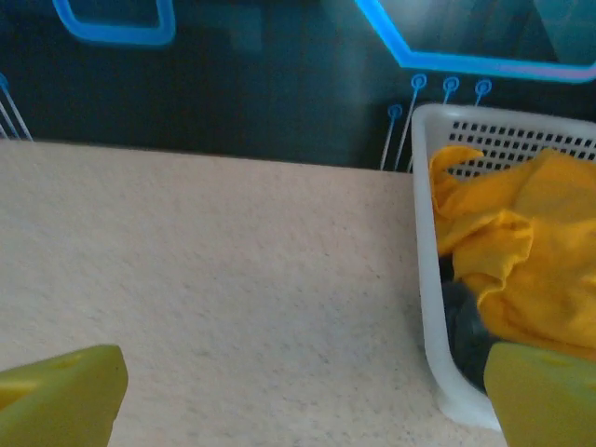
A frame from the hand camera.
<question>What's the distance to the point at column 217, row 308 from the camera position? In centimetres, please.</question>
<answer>Around 33.5 centimetres.</answer>
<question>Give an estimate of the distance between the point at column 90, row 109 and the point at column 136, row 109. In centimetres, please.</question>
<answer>Around 6.3 centimetres.</answer>
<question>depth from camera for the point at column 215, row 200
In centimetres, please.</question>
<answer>Around 43.9 centimetres.</answer>
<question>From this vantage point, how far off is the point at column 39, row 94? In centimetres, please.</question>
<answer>Around 46.7 centimetres.</answer>
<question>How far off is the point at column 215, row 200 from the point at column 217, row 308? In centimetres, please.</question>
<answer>Around 15.1 centimetres.</answer>
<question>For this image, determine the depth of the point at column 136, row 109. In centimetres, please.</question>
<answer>Around 47.0 centimetres.</answer>
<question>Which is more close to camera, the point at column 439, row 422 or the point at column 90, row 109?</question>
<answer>The point at column 439, row 422.</answer>
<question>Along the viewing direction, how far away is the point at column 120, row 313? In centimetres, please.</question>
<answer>Around 32.6 centimetres.</answer>
